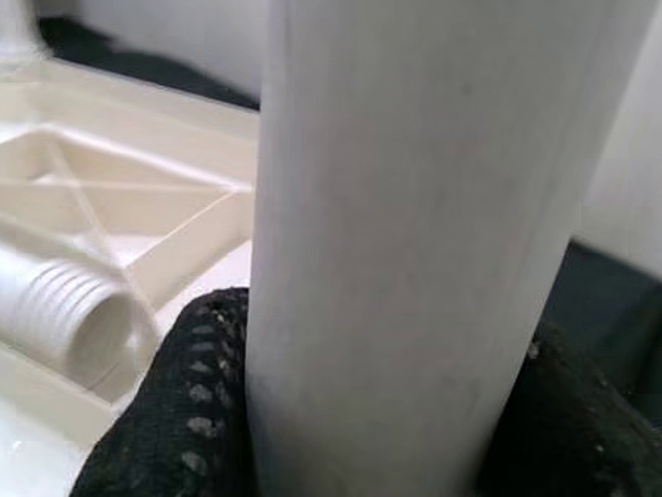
The camera's distance to the smooth white cylindrical table leg at (446, 188) comes out to 5.3 cm.
Measured from the camera, the closer of the point at (658, 318) and the point at (36, 384) is the point at (36, 384).
The depth gap between the point at (174, 408) and the farther point at (127, 169) is 36.4 cm.
The image puts the point at (240, 412) at a depth of 6.8 cm.
Relative to the camera, the point at (558, 203) sits at a depth of 5.6 cm.
Relative to the camera, the point at (534, 28) sits at a depth of 5.0 cm.
From the point at (534, 28) to the point at (240, 412) it is 5.0 cm.
